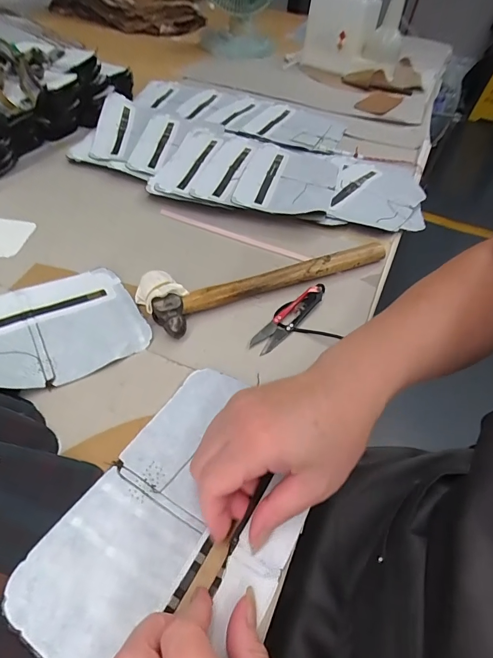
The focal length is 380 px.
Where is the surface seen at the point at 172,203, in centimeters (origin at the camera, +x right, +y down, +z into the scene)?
(-9.8, -16.6, 50.6)

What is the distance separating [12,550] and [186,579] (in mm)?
101

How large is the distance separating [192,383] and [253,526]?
122mm

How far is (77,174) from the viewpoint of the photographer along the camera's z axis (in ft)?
1.772

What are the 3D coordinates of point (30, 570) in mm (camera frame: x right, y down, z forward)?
(-122, 136, 216)

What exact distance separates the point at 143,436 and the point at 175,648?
0.139 m

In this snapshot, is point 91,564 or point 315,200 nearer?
point 91,564

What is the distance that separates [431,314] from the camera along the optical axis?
31.3 cm

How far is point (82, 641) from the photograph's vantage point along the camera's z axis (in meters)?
0.203

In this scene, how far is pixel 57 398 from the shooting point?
306 mm

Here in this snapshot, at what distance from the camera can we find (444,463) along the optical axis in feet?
1.423

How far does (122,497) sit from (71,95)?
0.595m

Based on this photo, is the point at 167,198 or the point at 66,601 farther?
the point at 167,198

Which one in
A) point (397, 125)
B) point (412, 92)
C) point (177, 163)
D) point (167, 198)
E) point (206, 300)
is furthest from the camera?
point (412, 92)

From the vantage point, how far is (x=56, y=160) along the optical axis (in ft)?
1.836

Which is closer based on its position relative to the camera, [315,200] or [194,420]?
[194,420]

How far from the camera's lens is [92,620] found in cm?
20.9

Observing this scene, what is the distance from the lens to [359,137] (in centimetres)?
74.8

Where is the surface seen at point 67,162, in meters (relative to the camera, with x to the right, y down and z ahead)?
(-0.259, -0.241, 0.554)

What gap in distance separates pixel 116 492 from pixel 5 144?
486mm

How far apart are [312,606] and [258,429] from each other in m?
0.261

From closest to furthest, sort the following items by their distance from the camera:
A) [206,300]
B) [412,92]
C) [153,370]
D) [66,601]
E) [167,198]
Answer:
[66,601] < [153,370] < [206,300] < [167,198] < [412,92]

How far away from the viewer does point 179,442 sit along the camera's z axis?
28.7 cm
